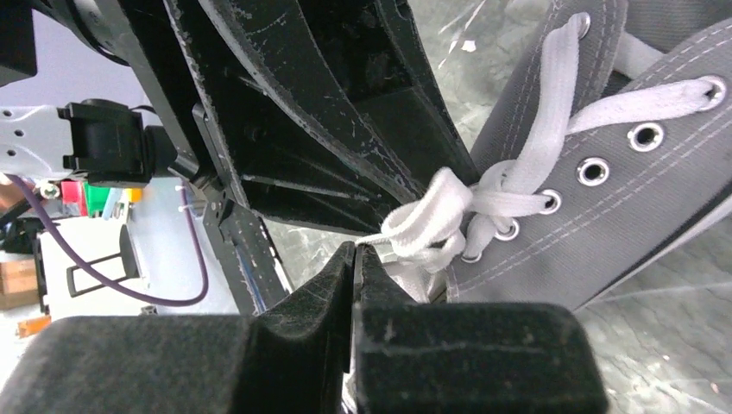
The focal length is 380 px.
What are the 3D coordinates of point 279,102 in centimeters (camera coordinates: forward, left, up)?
(8.7, 2.2, 2.4)

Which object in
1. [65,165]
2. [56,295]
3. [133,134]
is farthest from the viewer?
[56,295]

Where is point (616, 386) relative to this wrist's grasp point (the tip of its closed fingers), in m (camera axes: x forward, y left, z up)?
(0.010, -0.111, -0.059)

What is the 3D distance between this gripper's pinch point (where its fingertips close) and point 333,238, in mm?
152

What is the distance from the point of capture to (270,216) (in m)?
0.14

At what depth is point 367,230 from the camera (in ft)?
0.45

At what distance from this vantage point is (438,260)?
0.14m

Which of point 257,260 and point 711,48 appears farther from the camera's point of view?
point 257,260

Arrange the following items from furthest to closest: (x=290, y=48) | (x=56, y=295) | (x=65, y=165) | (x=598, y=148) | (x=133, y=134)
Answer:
(x=56, y=295) → (x=133, y=134) → (x=65, y=165) → (x=598, y=148) → (x=290, y=48)

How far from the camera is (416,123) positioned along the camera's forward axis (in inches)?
5.07

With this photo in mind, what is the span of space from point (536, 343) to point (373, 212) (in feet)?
0.33

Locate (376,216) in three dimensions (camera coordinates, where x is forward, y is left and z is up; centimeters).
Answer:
(13.2, -0.1, -0.4)

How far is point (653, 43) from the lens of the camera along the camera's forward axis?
0.355 ft

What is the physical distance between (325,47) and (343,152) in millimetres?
46

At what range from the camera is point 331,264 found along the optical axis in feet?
0.38

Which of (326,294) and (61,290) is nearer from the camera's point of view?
(326,294)

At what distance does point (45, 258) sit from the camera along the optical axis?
2.43 meters

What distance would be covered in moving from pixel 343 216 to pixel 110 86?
2.193 ft

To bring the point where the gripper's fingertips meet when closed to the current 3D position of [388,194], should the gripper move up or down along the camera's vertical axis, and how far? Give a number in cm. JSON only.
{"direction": "up", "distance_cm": 2.2}

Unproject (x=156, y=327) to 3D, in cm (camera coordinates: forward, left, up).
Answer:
(3.3, 1.9, -1.1)

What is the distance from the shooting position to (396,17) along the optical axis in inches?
4.51

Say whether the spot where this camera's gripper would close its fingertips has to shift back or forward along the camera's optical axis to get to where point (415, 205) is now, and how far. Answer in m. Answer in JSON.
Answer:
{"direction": "back", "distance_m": 0.039}

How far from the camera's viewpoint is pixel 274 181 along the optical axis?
123 millimetres

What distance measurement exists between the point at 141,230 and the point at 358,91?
832 mm

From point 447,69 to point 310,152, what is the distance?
0.12m

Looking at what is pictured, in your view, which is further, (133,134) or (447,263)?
(133,134)

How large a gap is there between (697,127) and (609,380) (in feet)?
0.38
